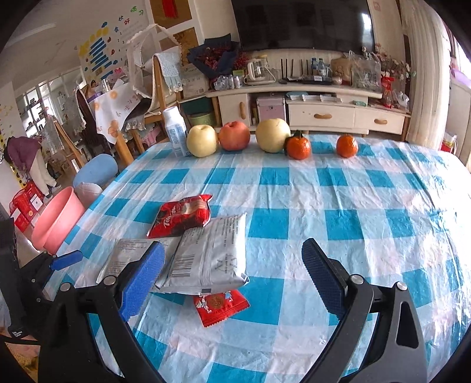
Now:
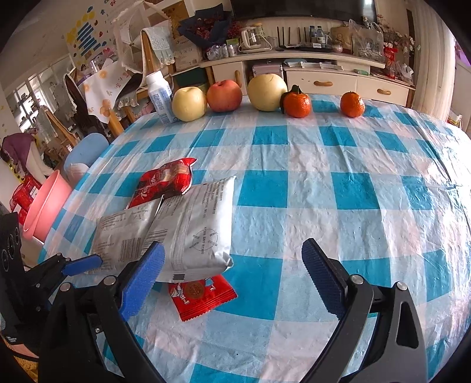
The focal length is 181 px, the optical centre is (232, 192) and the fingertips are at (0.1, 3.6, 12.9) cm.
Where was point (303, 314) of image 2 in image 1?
[301, 320]
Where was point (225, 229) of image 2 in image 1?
[241, 255]
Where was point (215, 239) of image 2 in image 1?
[235, 263]
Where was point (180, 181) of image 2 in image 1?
[201, 215]
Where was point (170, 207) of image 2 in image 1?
[193, 236]
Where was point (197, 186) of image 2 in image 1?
[215, 220]
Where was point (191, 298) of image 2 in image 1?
[213, 308]
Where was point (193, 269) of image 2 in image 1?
[218, 285]
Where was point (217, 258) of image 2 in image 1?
[237, 276]
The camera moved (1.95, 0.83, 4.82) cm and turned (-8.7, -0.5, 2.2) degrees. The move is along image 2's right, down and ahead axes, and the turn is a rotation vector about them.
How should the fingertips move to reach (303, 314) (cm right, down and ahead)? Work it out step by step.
Same point in image 1: (301, 320)
Lens distortion: too large to triangulate
Estimated depth ~ 11.4 cm
Right of the camera ~ 5.8 cm
Down from the camera ~ 10.0 cm
Offset = (right, down, depth) - fingertips = (5.8, 10.0, 11.4) - (0.1, 3.6, 12.9) = (5.7, 6.4, -1.5) cm
Between the fingers? no
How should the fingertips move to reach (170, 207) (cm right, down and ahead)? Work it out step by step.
Same point in image 1: (193, 236)
Lens distortion: small
Corrected for the turn = (193, 236) rotated by (8.7, 0.5, -2.2) degrees = (197, 209)
Parallax in x = 197 - 170 = 27 px
Pixels from centre = 197 - 232 = -35 px
Depth = (focal length * move right - pixels from centre * move ahead) / parallax = (181 * 1.95 - (-35) * 4.82) / 27 = (352.95 - (-168.7)) / 27 = 521.65 / 27 = 19.3 cm
Right of the camera ~ -7.0 cm
Down from the camera ~ 1.7 cm
Offset = (right, down, depth) - fingertips = (-7.0, 1.7, 19.3) - (0.1, 3.6, 12.9) = (-7.1, -1.9, 6.4) cm
Between the fingers? no
